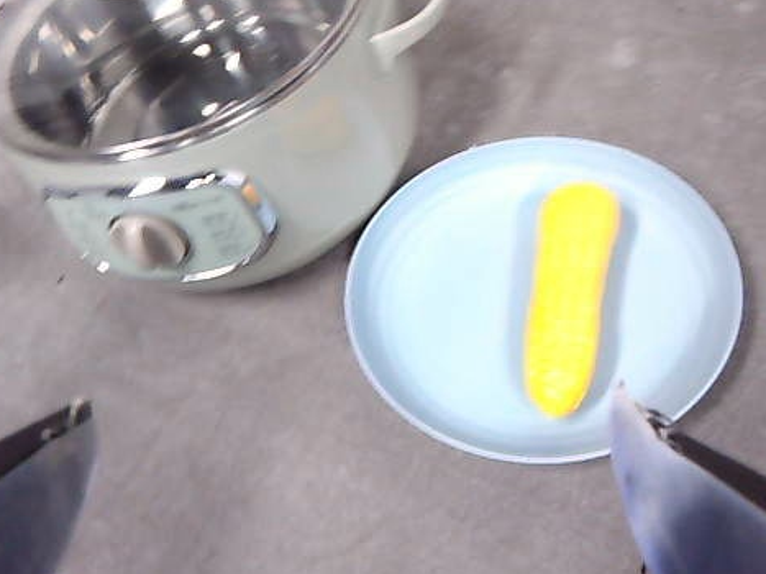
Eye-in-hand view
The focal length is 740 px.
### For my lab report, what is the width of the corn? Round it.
3 cm

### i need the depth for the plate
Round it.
42 cm

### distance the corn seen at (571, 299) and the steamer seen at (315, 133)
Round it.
15 cm

